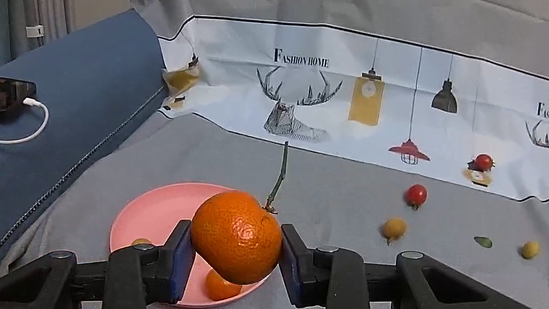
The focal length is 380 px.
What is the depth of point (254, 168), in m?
0.60
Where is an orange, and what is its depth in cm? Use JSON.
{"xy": [233, 233], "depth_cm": 12.3}
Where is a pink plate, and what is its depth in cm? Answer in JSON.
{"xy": [154, 213], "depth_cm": 47.9}
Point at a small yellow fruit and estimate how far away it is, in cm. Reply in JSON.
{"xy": [530, 250], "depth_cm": 41.7}
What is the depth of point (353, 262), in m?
0.09
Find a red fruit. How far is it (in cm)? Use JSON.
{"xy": [417, 195], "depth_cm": 52.4}
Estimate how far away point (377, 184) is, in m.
0.57
